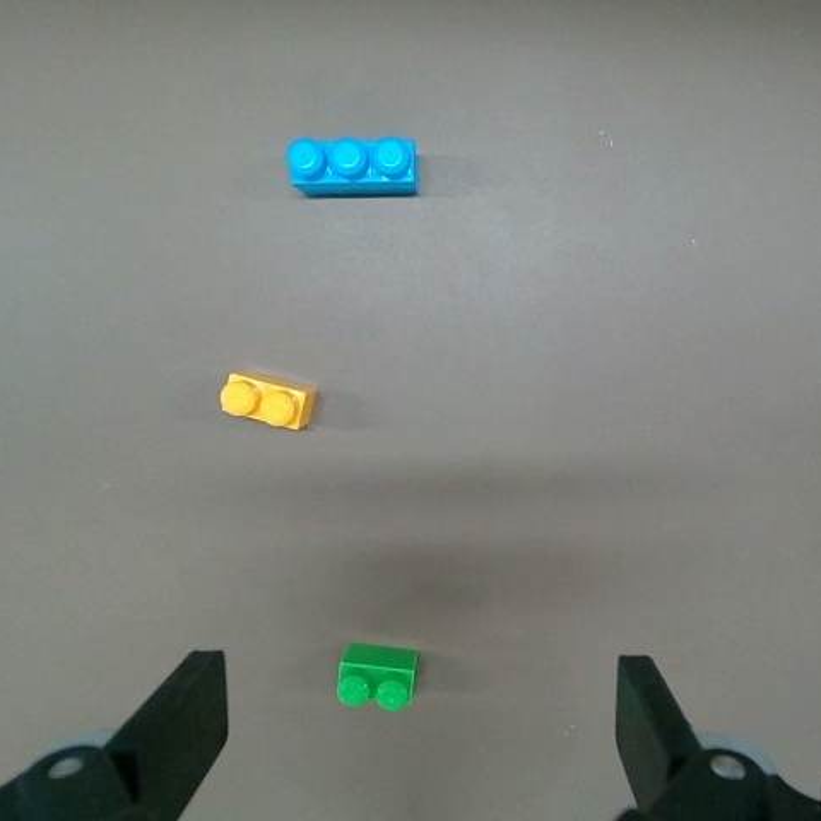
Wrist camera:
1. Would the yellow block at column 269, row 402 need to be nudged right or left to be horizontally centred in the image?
right
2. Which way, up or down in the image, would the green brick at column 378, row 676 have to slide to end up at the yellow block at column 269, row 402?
up
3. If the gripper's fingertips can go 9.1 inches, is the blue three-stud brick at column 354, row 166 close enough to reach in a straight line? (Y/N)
N
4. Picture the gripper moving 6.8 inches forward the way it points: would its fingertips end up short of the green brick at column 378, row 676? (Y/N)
Y
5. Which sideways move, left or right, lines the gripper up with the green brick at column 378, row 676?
left
